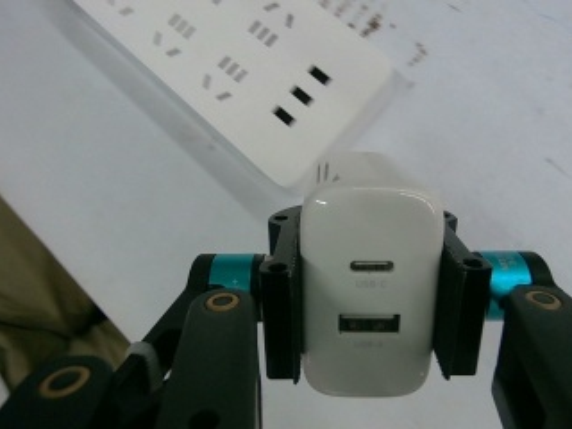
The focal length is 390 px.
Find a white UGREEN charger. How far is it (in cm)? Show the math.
Position in the image: (372, 218)
Opposite edges: (302, 274), (437, 274)
Size in pixels = 437 - 302 = 135 px
Real size: about 3.0 cm
Depth = focal length * real size / size in pixels = 390 * 3.0 / 135 = 8.7 cm
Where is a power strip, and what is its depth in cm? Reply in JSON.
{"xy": [261, 61], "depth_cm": 20.7}
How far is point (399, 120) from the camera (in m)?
0.220
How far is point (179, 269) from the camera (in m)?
0.233
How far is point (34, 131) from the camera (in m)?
0.261
